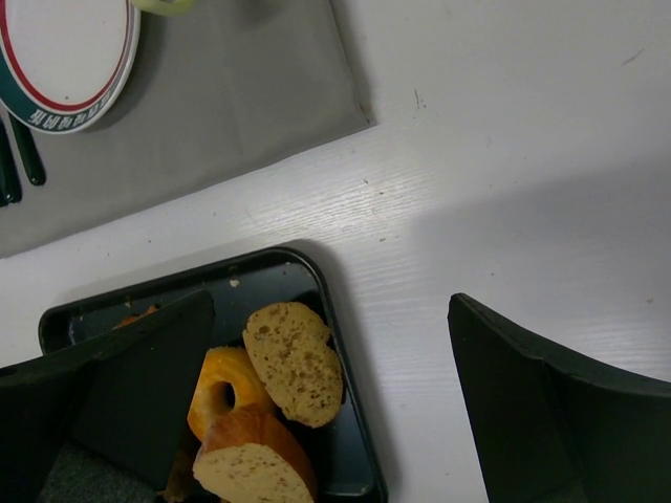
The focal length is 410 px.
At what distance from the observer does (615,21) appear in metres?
0.231

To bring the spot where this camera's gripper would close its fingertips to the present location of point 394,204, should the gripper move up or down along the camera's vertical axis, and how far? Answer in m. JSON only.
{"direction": "up", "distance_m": 0.050}

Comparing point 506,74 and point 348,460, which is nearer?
point 506,74

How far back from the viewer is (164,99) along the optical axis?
0.336 metres

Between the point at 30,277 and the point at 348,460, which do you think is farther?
the point at 30,277

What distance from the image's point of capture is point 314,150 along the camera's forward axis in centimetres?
30.8

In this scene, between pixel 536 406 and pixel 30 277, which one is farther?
pixel 30 277

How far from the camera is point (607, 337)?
26.1 centimetres

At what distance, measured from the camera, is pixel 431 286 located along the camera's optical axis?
11.63 inches

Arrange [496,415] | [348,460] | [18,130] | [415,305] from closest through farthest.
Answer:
1. [496,415]
2. [415,305]
3. [348,460]
4. [18,130]

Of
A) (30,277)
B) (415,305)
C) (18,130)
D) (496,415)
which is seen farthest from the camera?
(30,277)

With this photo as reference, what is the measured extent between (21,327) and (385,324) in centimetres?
43.7

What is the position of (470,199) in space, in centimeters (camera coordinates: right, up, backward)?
(8.4, 3.3, -27.6)

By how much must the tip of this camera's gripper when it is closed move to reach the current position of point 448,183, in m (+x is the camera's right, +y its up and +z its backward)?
(0.076, 0.063, -0.130)

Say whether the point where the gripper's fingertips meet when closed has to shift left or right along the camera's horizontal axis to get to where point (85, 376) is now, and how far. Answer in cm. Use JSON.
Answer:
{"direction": "left", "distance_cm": 4.4}

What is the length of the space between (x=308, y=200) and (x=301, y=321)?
9.2 cm

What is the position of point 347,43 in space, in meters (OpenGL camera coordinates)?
(0.002, 0.143, -0.286)

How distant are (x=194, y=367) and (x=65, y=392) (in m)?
0.061

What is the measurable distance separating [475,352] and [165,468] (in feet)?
0.303

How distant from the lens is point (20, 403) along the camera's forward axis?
0.207ft

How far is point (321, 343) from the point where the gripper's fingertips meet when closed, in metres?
0.178

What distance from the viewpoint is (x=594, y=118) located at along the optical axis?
24.3cm

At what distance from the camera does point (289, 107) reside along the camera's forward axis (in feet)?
0.966

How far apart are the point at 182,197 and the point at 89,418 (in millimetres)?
304

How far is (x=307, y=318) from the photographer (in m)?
0.312

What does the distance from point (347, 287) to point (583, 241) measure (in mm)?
164

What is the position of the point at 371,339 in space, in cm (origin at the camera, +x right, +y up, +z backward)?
(2.1, -7.0, -31.9)
